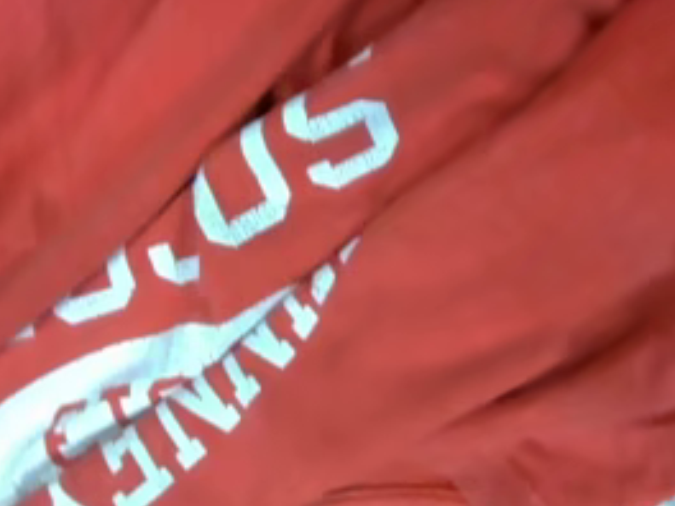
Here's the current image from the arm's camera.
Based on this photo, what's the distance between the surface at column 239, row 269 and the surface at column 31, row 42? -> 4.2 inches
Based on this photo, what's the distance between the surface at column 341, row 39 and the surface at column 267, row 244? -> 2.9 inches
Based on this photo, what's the distance between the surface at column 379, row 215 and the surface at column 622, row 44? -> 3.5 inches
Could you estimate how far the surface at column 31, row 42 is from the camera? -> 11.0 inches
Guess how far the surface at column 213, row 343 is from the lens. -> 10.6 inches
Let me know the depth of the surface at column 239, row 269. -> 10.3 inches
